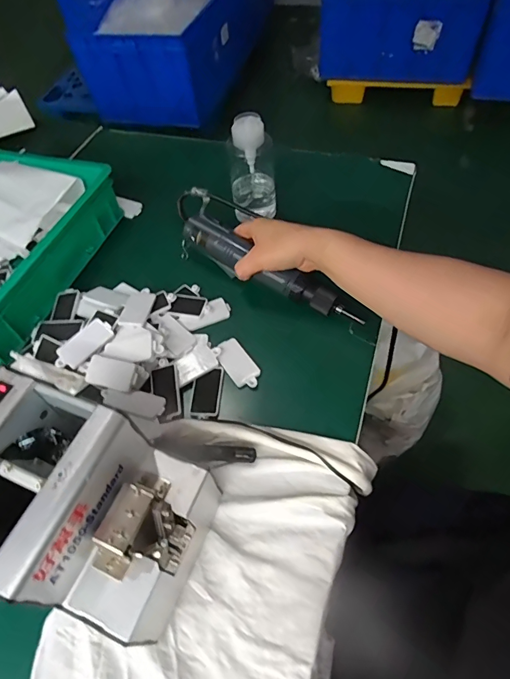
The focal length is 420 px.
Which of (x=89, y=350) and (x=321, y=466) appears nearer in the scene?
(x=321, y=466)

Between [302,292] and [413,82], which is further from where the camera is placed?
[413,82]

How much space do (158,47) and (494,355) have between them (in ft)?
5.442

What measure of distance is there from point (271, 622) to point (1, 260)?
1.824 feet

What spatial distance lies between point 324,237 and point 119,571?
1.170 feet

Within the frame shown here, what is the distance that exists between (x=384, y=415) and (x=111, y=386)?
0.708 metres

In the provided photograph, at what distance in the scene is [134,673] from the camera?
327mm

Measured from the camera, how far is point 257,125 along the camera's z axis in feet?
1.708

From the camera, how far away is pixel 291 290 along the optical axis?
1.654 ft

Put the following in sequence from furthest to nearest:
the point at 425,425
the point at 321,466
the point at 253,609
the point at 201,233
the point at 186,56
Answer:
the point at 186,56 → the point at 425,425 → the point at 201,233 → the point at 321,466 → the point at 253,609

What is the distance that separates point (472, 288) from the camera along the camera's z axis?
37.8 centimetres

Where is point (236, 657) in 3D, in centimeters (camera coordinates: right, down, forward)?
(-1.5, 25.1, 32.9)

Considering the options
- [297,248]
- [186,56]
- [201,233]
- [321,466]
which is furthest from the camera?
[186,56]

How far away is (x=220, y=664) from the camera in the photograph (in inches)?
12.87

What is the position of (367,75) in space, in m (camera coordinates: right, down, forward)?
(0.496, -1.163, 1.825)

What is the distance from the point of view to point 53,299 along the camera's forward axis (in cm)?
54.6

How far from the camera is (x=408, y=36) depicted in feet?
5.424

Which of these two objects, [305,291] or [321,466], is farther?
[305,291]

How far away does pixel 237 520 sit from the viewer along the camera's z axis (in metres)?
0.387

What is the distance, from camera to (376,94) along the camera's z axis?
74.36 inches

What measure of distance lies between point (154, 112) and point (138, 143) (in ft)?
3.765

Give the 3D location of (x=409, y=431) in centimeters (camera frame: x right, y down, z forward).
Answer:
(38.8, 23.0, 104.3)

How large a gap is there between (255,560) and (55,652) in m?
0.176
